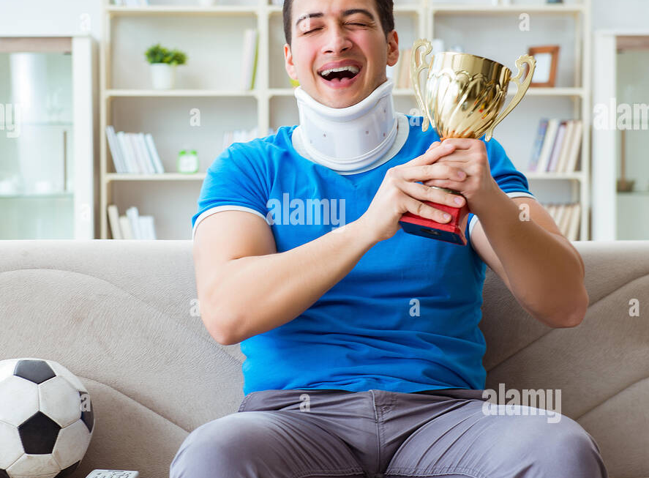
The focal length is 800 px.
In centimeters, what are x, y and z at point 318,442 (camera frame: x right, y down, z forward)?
(-1, 29, 115)

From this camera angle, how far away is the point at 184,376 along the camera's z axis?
1543 mm

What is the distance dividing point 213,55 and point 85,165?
3.10 feet

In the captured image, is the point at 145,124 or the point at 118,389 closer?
the point at 118,389

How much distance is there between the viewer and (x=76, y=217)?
418 cm

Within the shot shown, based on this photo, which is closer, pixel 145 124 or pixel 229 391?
pixel 229 391

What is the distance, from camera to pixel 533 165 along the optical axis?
171 inches

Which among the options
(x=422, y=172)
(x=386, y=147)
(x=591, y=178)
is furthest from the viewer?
(x=591, y=178)

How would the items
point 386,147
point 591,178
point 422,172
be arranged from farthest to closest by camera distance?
point 591,178 → point 386,147 → point 422,172

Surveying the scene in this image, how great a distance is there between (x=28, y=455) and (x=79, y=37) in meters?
3.19

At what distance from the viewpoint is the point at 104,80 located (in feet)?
14.0

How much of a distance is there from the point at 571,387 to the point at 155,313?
2.70 feet

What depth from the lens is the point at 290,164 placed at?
1.38 metres

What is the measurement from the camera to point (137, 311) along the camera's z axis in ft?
5.13

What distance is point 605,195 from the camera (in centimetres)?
421

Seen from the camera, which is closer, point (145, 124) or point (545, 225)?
point (545, 225)

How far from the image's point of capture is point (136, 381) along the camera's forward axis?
154cm

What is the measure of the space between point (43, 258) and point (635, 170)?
348 centimetres

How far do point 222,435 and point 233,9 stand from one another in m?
3.45

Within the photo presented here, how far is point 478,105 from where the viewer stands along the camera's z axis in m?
1.13

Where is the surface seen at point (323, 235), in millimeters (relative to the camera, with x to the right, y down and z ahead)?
(-3, -6, 1275)

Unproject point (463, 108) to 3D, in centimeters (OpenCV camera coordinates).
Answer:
(19, -18, 113)

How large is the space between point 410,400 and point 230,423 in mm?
287
